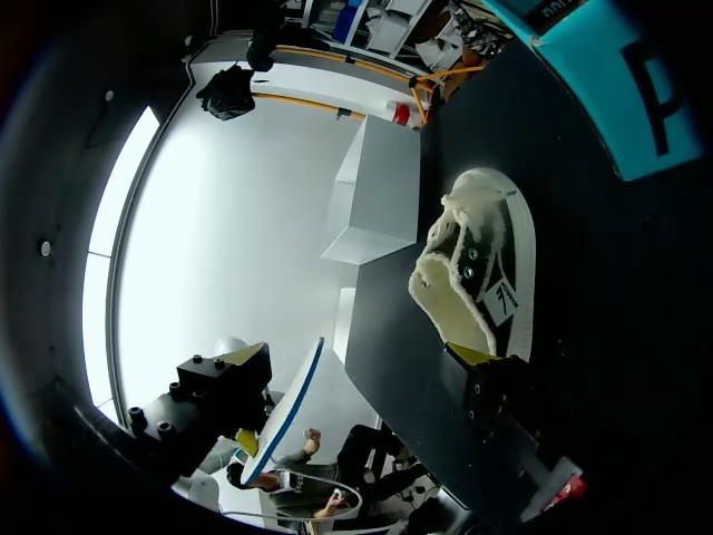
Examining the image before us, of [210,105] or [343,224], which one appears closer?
[343,224]

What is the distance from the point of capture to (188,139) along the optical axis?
1410 mm

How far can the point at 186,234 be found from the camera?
137.1 centimetres

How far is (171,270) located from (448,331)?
5.932 ft

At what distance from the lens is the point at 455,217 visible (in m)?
0.22

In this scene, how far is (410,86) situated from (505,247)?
2000 millimetres

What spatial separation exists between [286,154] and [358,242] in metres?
1.50

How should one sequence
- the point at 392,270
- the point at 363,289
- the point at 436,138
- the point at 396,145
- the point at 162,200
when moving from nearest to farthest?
the point at 436,138 < the point at 396,145 < the point at 392,270 < the point at 363,289 < the point at 162,200

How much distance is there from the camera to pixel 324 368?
161.1cm

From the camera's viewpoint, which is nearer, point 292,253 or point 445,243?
point 445,243

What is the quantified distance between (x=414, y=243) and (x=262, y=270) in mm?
1318

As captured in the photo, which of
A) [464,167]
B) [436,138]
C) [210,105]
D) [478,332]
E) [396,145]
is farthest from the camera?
[210,105]

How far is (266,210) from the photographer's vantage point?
156.9 centimetres

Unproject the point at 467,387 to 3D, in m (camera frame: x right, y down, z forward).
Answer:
(0.042, 0.046, 0.073)

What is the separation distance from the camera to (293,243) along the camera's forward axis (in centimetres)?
160.5

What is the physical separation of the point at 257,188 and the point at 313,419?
182.8 cm

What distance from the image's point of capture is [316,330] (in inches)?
62.80

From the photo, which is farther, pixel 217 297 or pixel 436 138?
pixel 217 297

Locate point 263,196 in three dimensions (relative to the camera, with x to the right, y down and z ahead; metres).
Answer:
(-0.688, -0.502, 1.570)

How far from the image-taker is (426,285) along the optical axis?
233mm

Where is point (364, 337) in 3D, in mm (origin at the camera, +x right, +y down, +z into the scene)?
(20, 201, 639)

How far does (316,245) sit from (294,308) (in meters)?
0.47

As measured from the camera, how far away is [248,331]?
1451 millimetres
